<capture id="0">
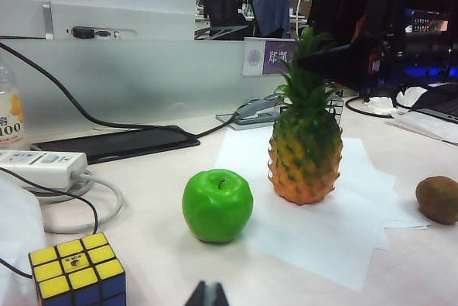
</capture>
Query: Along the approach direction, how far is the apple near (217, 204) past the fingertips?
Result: About 8.8 inches
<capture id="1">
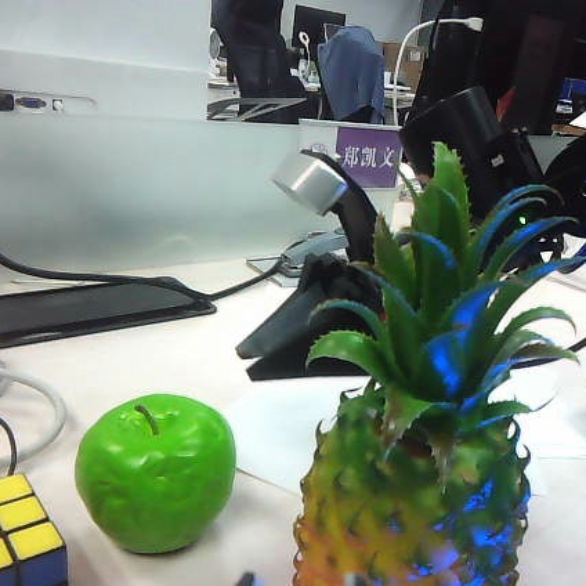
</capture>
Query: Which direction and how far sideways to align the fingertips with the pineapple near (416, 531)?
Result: Right: 1.1 inches
